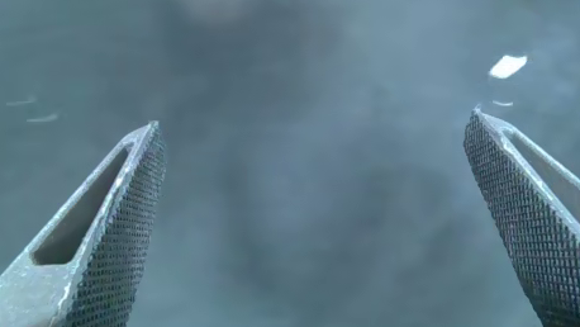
- What's the camera-distance offset of the spot at pixel x=398, y=46 beyond the spot at pixel x=110, y=289?
[A] 25.5 centimeters [B] 14.0 centimeters
- [B]
- Report the depth value at the spot at pixel x=245, y=259.
[A] 20.1 centimeters [B] 11.3 centimeters
- [A]
- Camera-to-spot at pixel x=491, y=321 range?
[A] 25.2 centimeters [B] 38.6 centimeters
- [A]
- I'm wondering how far the spot at pixel x=398, y=46 is from the spot at pixel x=491, y=321.
[A] 17.3 centimeters [B] 30.9 centimeters
- [A]
- If you measured from the camera, would the spot at pixel x=293, y=269 or the spot at pixel x=570, y=67 be closer?
[A] the spot at pixel x=293, y=269 [B] the spot at pixel x=570, y=67
- [A]
- How far from the camera would you say the spot at pixel x=23, y=102 is?
[A] 9.1 centimeters [B] 31.4 centimeters [C] 16.9 centimeters [D] 58.1 centimeters
- [C]
